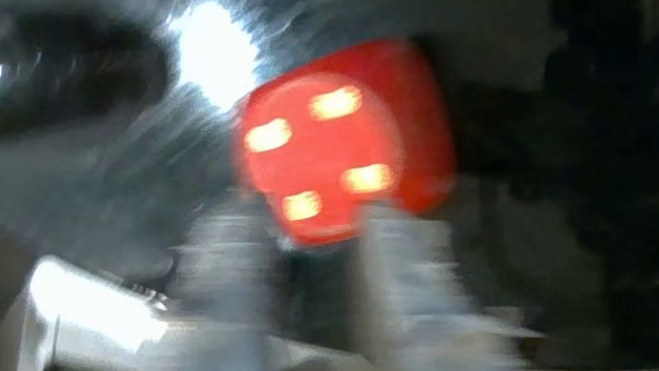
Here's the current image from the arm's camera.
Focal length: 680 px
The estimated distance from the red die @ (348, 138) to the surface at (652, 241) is 101 millimeters.
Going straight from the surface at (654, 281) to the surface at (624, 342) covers 22 millimeters.
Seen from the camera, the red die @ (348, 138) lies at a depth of 200 millimeters.
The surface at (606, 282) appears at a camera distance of 226 millimeters.
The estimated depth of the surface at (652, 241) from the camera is 220 millimeters.
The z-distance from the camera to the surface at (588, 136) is 222 millimeters.
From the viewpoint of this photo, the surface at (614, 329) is 227 millimeters away.
